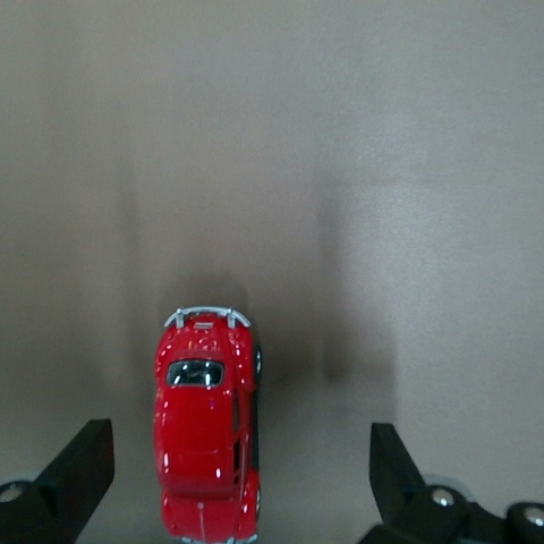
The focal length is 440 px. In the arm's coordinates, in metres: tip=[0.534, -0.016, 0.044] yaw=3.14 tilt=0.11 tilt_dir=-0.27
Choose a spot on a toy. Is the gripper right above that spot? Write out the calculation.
Toy: at (206, 425)
Spot straight below the gripper: (255, 406)
Gap right in the picture ≈ -0.016 m
Gap up in the picture ≈ 0.000 m
Picture right, in the arm's axes = (cos(yaw), sin(yaw)) = (cos(3.14), sin(3.14)) = (-1.000, 0.002)
Picture up, in the arm's axes = (-sin(yaw), cos(yaw)) = (-0.002, -1.000)
Move = gap right × picture right + gap up × picture up = -0.016 × (-1.000, 0.002) + 0.000 × (-0.002, -1.000) = (0.016, 0.000) m
Target = tip + move = (0.534, -0.016) + (0.016, 0.000) = (0.550, -0.016) m
Distance to move = √(0.016² + 0.000²) = 0.016 m
Lined up (within 0.02 m)? 0.016 < 0.02, so yes
